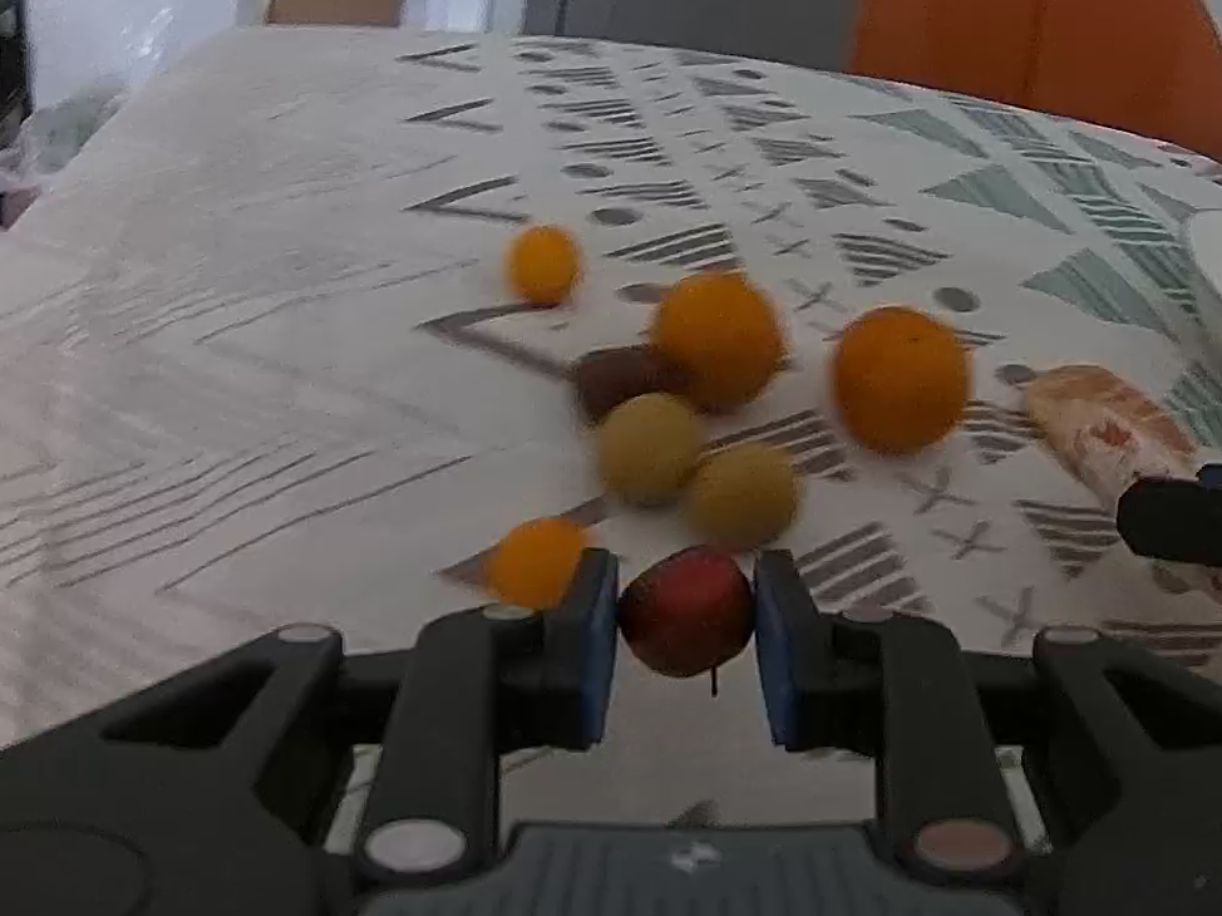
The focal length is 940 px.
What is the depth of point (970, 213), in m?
0.425
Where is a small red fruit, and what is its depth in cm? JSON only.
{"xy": [685, 606], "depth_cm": 13.4}
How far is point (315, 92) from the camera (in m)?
0.402
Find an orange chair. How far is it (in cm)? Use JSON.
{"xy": [1040, 16], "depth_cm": 86.8}
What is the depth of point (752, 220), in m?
0.357
